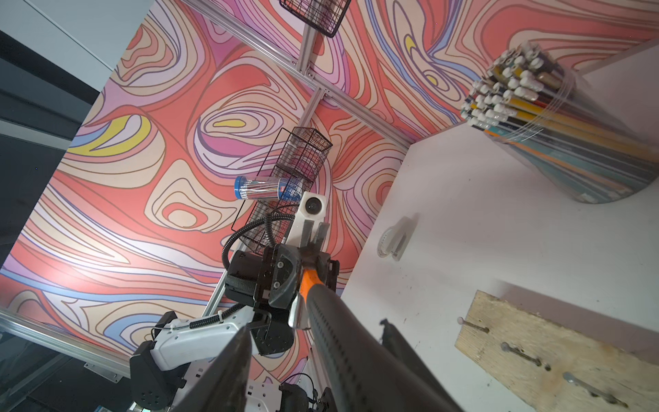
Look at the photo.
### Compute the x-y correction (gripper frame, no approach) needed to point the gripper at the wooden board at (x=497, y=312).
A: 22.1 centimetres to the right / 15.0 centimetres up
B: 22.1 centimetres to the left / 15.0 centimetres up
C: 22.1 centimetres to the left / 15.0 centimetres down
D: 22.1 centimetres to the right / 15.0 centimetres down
D

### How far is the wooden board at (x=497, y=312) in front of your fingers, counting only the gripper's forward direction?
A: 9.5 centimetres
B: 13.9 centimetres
B

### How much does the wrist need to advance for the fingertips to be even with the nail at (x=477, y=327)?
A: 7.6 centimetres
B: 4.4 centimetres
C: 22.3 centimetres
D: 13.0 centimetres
D

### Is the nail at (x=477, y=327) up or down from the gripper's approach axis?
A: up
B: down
B

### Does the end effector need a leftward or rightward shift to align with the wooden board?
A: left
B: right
B

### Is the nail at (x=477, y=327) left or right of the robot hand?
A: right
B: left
A

